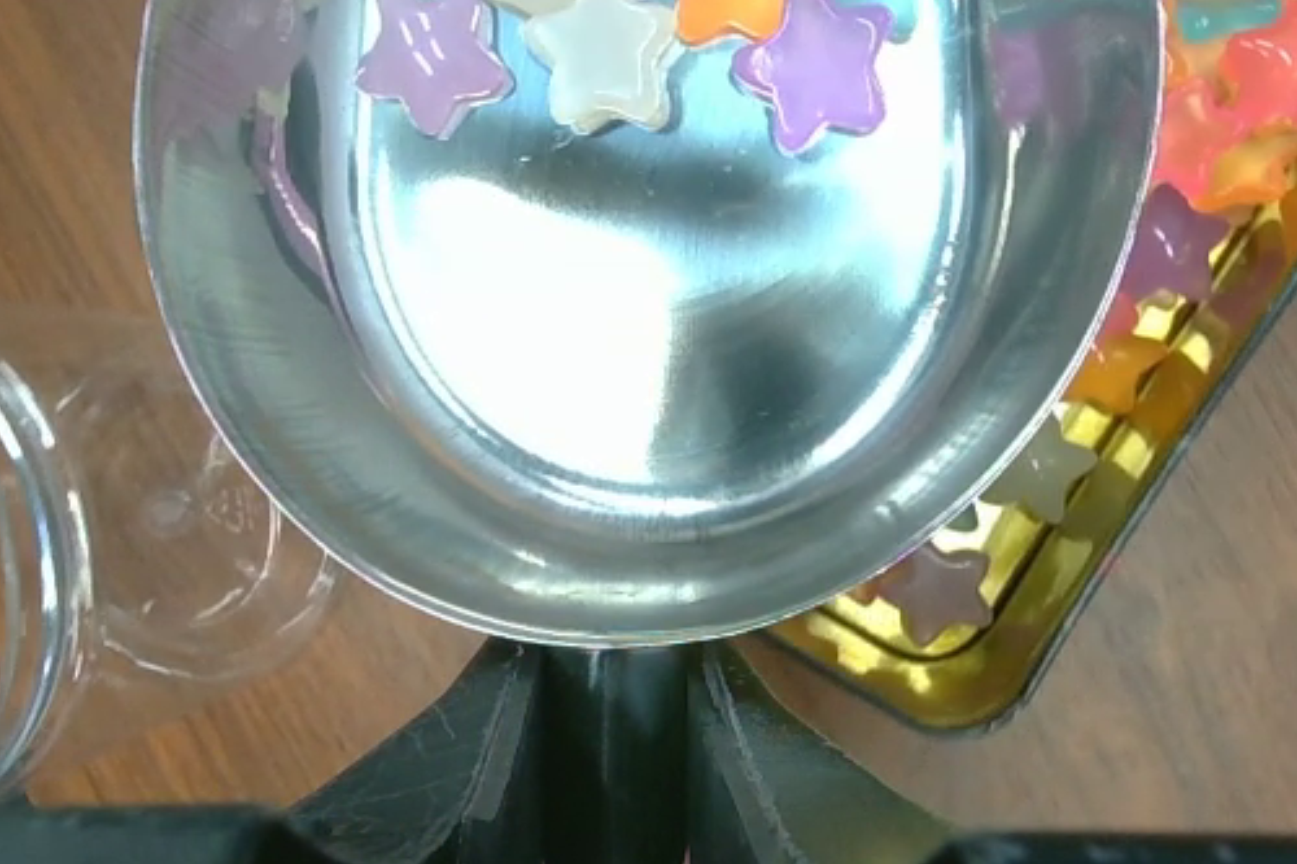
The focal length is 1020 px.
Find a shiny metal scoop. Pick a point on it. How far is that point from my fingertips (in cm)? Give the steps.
Where the fingertips would meet: pixel (618, 640), depth ≈ 14.9 cm
Shiny metal scoop: pixel (621, 385), depth ≈ 11.9 cm
Ahead = object depth - fingertip depth = 11.9 - 14.9 = -3.0 cm
Right of the fingertips ≈ 0.1 cm
Down from the fingertips ≈ -3.3 cm
Distance = sqrt(ahead^2 + right^2 + down^2) = sqrt((-3.0)^2 + 0.1^2 + (-3.3)^2) = 4.5 cm
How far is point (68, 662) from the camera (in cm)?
14.5
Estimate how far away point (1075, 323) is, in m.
0.11
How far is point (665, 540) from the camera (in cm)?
11.7
